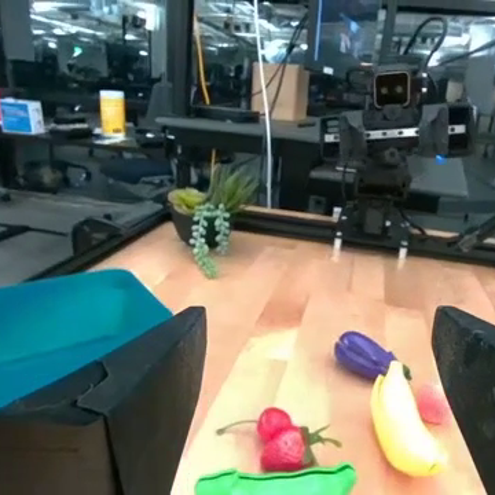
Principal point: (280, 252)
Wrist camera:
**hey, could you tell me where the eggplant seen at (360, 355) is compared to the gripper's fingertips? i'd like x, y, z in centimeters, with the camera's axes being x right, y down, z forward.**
[6.2, 7.3, 28.9]

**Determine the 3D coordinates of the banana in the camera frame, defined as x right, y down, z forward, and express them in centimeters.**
[8.5, 12.8, 28.0]

